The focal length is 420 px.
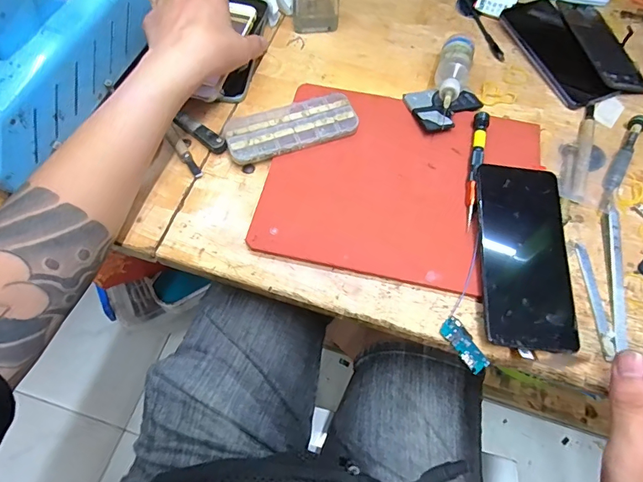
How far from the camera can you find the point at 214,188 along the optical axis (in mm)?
392

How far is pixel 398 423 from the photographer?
453 millimetres

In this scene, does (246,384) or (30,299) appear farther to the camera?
(246,384)

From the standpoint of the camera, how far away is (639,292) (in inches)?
13.85

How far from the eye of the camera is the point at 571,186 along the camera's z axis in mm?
389

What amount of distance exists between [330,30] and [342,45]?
2.8cm

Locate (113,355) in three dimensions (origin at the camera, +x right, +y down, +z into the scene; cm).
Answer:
(-53.3, 29.3, 107.9)

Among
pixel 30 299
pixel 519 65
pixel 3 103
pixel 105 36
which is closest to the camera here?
pixel 30 299

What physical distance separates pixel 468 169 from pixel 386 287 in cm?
14.2

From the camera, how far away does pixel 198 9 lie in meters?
0.368

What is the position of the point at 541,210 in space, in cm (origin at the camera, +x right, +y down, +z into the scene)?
(19.1, -2.7, 36.4)

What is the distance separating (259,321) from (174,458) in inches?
5.72

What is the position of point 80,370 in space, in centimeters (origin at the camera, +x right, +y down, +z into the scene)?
(-61.5, 32.9, 107.3)

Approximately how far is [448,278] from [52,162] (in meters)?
0.318

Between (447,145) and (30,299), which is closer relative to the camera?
(30,299)

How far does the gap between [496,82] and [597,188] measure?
0.155 meters

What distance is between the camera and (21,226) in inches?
11.11

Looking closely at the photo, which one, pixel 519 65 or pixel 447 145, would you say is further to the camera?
pixel 519 65

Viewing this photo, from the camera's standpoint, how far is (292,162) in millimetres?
397

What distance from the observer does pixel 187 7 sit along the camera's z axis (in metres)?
0.369

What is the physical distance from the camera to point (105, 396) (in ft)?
3.530

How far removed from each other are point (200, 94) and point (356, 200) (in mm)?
182

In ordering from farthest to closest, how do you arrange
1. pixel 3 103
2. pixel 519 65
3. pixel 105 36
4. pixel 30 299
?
pixel 519 65
pixel 105 36
pixel 3 103
pixel 30 299
